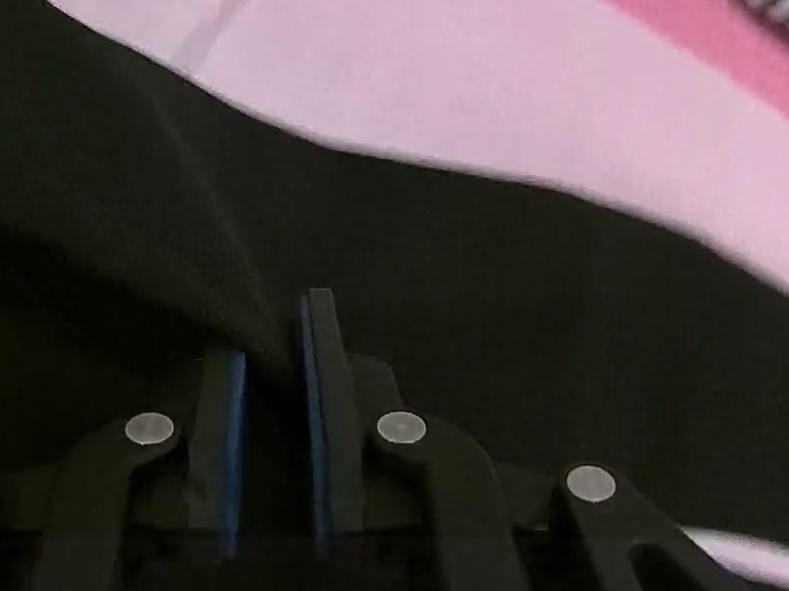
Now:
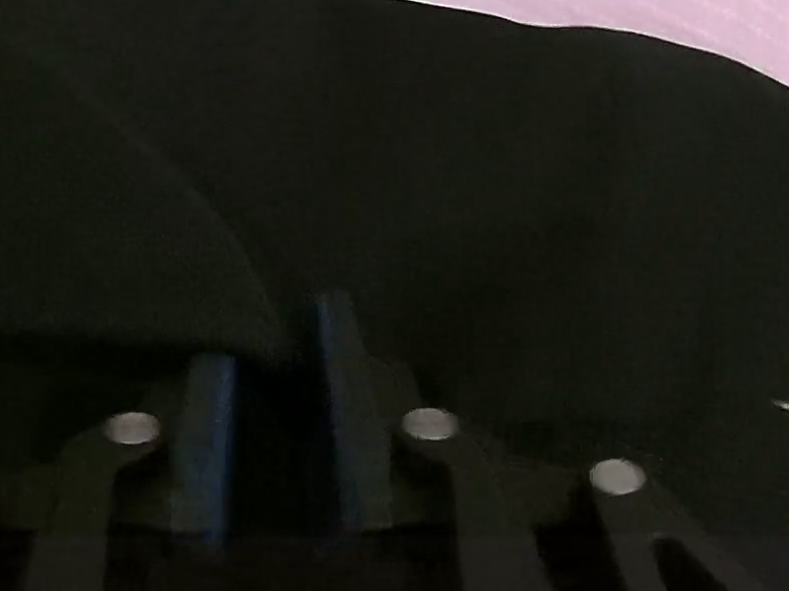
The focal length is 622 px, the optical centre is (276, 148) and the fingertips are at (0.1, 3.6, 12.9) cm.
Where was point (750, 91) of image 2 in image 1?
[717, 261]
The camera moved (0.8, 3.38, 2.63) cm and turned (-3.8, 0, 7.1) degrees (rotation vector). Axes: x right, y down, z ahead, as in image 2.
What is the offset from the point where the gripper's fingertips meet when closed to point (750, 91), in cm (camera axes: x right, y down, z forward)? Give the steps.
Same point in image 1: (717, 261)
Lens distortion: too large to triangulate
Depth by eye ≈ 15.4 cm
Right of the camera ≈ 15.0 cm
Down from the camera ≈ -1.8 cm
From the fingertips = (right, down, depth) − fingertips = (15.0, -1.8, 15.4) − (0.1, 3.6, 12.9) = (14.9, -5.4, 2.5) cm
Between the fingers? no
